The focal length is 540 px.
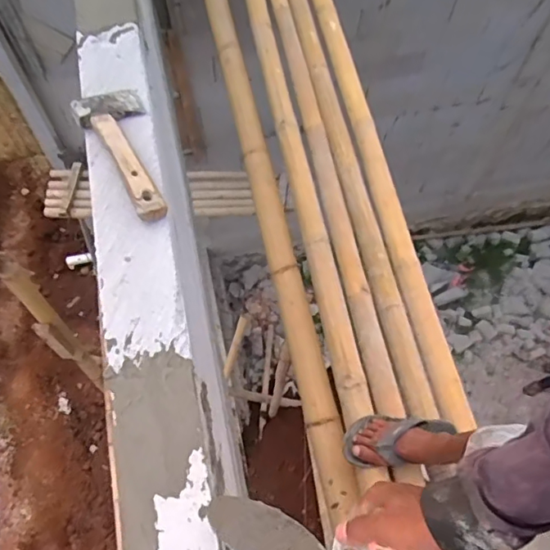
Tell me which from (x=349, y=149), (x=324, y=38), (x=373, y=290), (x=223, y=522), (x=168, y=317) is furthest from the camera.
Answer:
(x=324, y=38)

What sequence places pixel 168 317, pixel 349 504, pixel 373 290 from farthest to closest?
pixel 373 290 > pixel 349 504 > pixel 168 317

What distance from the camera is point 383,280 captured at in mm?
1353

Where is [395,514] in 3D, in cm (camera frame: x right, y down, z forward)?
(10.3, 20.4, 45.7)

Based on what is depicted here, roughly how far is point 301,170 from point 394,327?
52.7cm

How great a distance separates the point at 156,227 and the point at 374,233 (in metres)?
0.798

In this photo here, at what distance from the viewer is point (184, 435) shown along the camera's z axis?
605 millimetres

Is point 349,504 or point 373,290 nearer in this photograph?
point 349,504

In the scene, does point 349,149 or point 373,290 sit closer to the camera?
point 373,290

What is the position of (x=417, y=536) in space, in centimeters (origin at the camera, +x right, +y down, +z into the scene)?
(11.8, 21.6, 44.4)

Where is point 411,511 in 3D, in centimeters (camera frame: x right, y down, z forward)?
(11.5, 20.1, 45.5)

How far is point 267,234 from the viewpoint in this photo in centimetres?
157.4

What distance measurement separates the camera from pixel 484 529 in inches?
16.43

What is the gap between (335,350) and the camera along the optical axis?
1.287 m

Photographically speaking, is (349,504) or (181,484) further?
(349,504)

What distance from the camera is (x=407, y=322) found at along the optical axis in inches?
51.82

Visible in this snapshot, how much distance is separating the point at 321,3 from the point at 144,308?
60.16 inches

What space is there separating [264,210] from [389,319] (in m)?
0.501

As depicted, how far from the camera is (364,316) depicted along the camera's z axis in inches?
51.88

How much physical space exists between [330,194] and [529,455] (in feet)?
3.653

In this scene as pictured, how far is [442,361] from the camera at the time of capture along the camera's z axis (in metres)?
1.285

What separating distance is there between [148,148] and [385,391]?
2.588 feet

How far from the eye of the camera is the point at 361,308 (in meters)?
1.328
